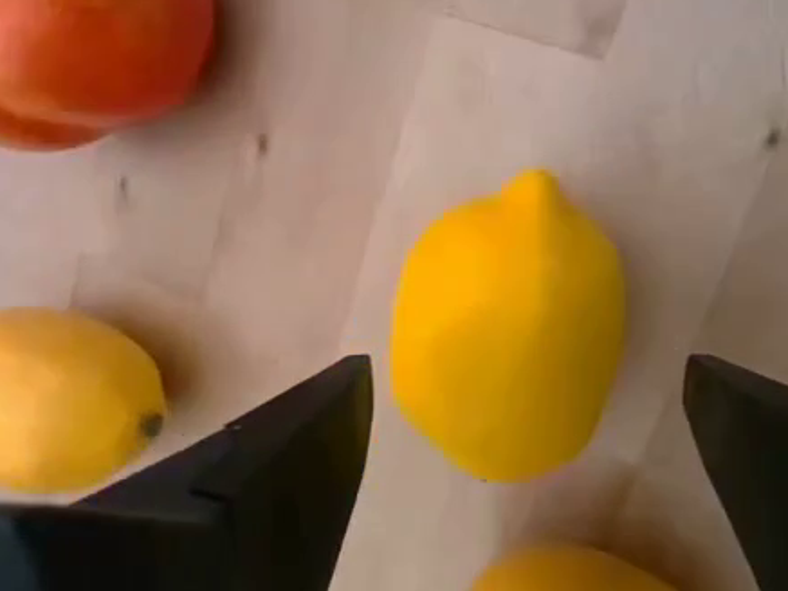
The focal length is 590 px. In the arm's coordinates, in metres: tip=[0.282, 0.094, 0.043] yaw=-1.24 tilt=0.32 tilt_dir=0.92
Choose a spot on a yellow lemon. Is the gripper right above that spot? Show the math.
Yellow lemon: at (509, 321)
Spot straight below the gripper: (535, 380)
Offset right in the picture: about -0.004 m
Offset up in the picture: about 0.012 m
Picture right, in the arm's axes = (cos(yaw), sin(yaw)) = (cos(-1.24), sin(-1.24)) = (0.325, -0.946)
Picture up, in the arm's axes = (-sin(yaw), cos(yaw)) = (0.946, 0.325)
Move = offset right * picture right + offset up * picture up = -0.004 * (0.325, -0.946) + 0.012 * (0.946, 0.325) = (0.010, 0.008) m
Target = tip + move = (0.282, 0.094) + (0.010, 0.008) = (0.292, 0.102) m
Length of the move = sqrt(0.010^2 + 0.008^2) = 0.013 m
Lined up (within 0.02 m)? 0.013 < 0.02, so yes
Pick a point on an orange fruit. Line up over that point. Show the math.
Orange fruit: at (58, 42)
Spot straight below the gripper: (535, 380)
Offset right in the picture: about -0.099 m
Offset up in the picture: about 0.071 m
Picture right, in the arm's axes = (cos(yaw), sin(yaw)) = (cos(-1.24), sin(-1.24)) = (0.325, -0.946)
Picture up, in the arm's axes = (-sin(yaw), cos(yaw)) = (0.946, 0.325)
Move = offset right * picture right + offset up * picture up = -0.099 * (0.325, -0.946) + 0.071 * (0.946, 0.325) = (0.035, 0.117) m
Target = tip + move = (0.282, 0.094) + (0.035, 0.117) = (0.317, 0.211) m
Length of the move = sqrt(0.035^2 + 0.117^2) = 0.122 m
Lined up before the move (within 0.02 m)? 0.122 >= 0.02, so no
